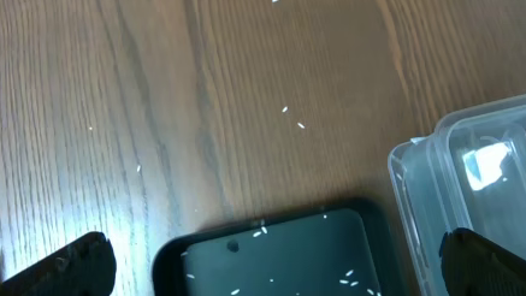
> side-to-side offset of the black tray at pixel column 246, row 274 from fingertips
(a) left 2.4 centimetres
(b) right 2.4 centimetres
(a)
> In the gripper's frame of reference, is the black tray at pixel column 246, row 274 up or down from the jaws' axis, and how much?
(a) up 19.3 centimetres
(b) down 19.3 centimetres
(b)
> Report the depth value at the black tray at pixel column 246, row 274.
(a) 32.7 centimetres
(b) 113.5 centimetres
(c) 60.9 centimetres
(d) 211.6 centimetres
(a)
